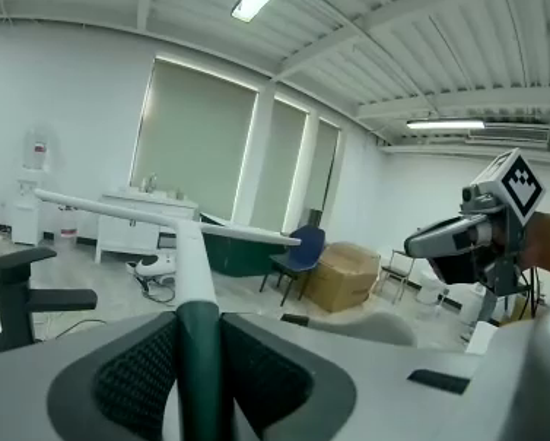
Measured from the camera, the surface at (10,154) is 129.6 cm away.
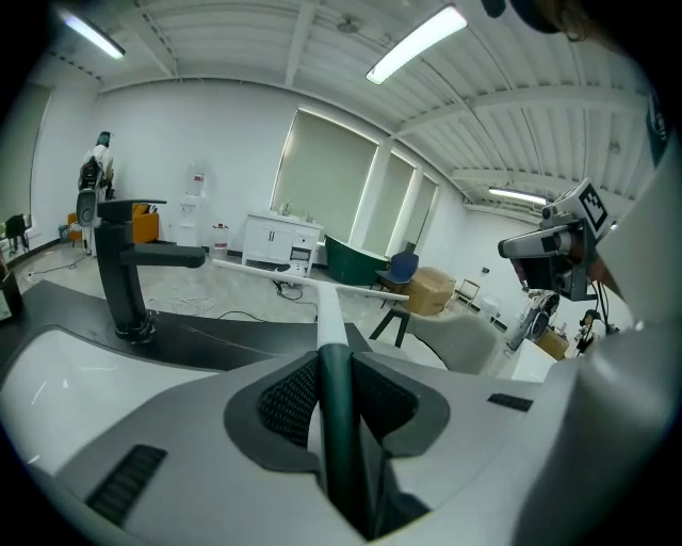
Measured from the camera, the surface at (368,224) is 316.2 cm away.
